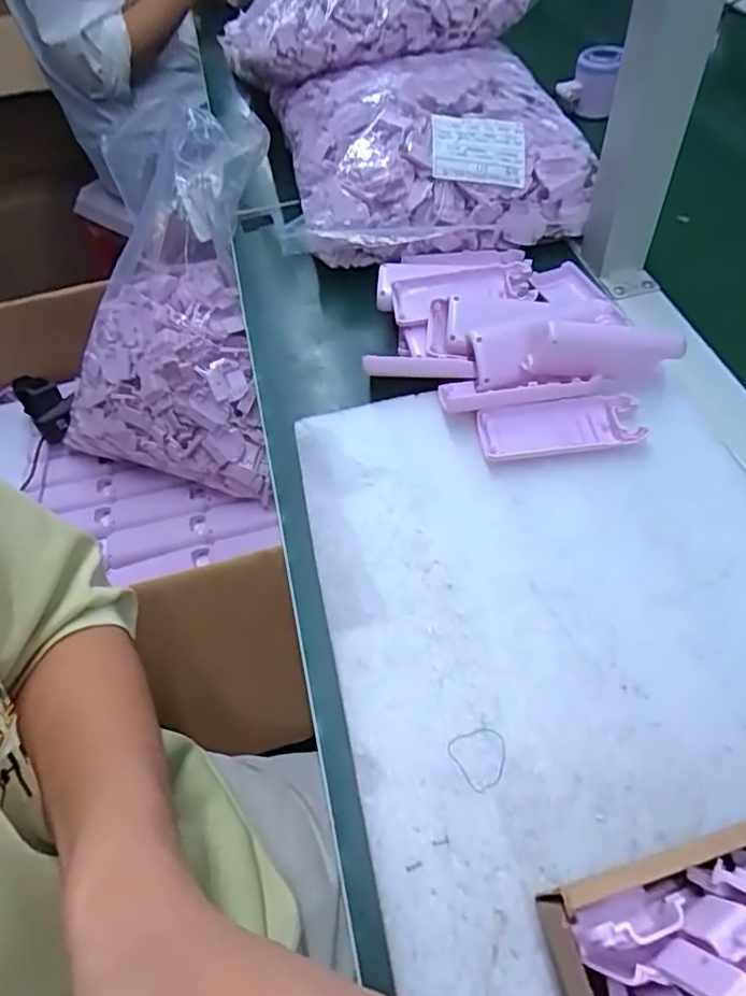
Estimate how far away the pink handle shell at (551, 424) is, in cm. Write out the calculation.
Opposite edges: (481, 449), (645, 428)
Physical size ≈ 11.1 cm
Size in the image = √((645 - 481)² + (449 - 428)²) = 165 px
Focal length ≈ 620 px
Distance from the camera = focal length · physical size / size in the image = 620 · 11.1 / 165 = 41.7 cm
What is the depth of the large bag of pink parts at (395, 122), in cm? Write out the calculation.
Opposite edges: (294, 175), (586, 140)
Physical size ≈ 27.9 cm
Size in the image = √((586 - 294)² + (175 - 140)²) = 294 px
Distance from the camera = focal length · physical size / size in the image = 620 · 27.9 / 294 = 58.8 cm
